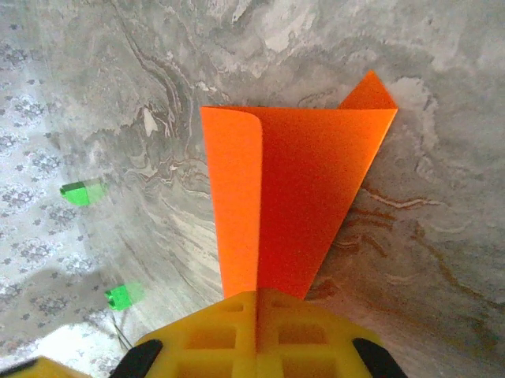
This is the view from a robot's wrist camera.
### The orange paper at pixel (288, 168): nearer than 2.1 cm to the end effector's fingertips? Reply YES or NO.
NO

